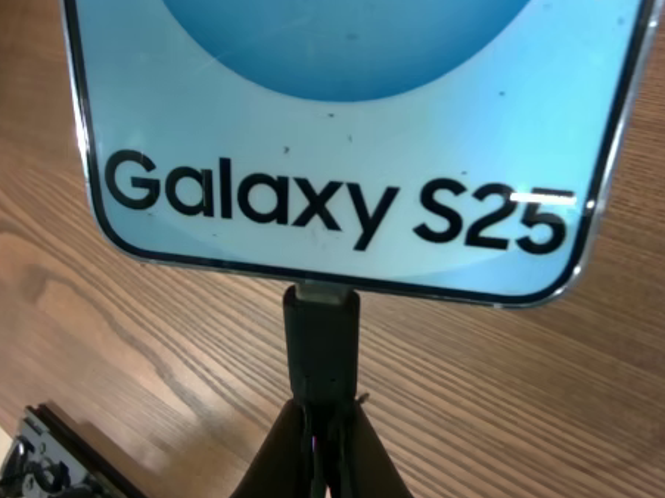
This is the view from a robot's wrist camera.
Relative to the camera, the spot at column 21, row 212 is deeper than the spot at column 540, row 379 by 260 millimetres.
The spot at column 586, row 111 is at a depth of 54 millimetres.
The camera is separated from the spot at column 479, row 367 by 310 millimetres.
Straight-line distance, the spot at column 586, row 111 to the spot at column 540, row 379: 277 millimetres.
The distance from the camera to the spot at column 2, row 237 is 564 millimetres.
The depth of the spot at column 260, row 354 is 385 millimetres.
